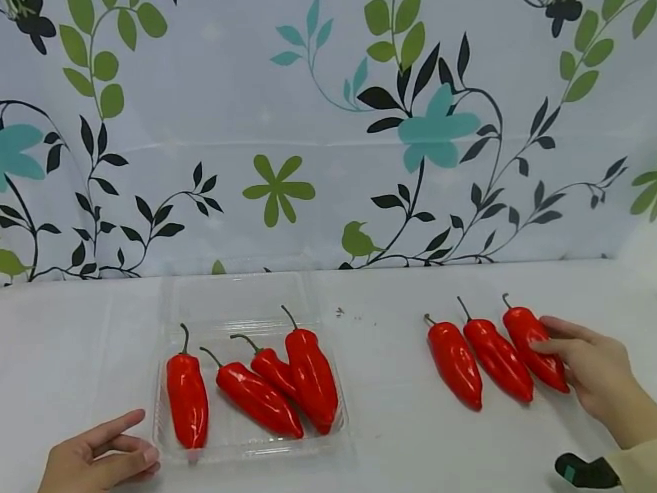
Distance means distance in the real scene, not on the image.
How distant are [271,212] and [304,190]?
0.063 metres

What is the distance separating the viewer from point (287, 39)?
0.529 metres

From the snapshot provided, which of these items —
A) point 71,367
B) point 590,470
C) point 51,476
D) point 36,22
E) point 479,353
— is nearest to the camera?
point 51,476

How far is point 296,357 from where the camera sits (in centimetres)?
56.9

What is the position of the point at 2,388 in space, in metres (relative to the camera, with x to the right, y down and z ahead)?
(-0.409, 0.200, 0.561)

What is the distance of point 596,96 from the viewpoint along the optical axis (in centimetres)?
64.9

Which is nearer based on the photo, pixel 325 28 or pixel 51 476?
pixel 51 476

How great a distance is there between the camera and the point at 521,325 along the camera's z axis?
2.148 ft

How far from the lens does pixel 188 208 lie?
2.228 feet

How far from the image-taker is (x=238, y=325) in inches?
25.66

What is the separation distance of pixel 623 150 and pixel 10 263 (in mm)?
891

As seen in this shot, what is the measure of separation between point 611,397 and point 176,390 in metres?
0.453

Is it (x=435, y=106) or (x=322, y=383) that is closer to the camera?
(x=322, y=383)

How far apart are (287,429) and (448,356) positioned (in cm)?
22.8

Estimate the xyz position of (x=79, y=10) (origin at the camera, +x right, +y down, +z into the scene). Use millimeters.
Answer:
(-259, -275, 470)

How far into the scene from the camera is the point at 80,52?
1.621ft

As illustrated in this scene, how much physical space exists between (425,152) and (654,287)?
0.443 m

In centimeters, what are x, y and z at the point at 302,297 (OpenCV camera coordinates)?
(-4.1, 8.6, 73.1)

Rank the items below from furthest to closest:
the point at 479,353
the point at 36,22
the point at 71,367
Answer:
the point at 479,353, the point at 71,367, the point at 36,22

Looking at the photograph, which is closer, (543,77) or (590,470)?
(590,470)

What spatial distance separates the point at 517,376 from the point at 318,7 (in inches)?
20.77

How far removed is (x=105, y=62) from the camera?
514 millimetres

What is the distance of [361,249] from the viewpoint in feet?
2.508
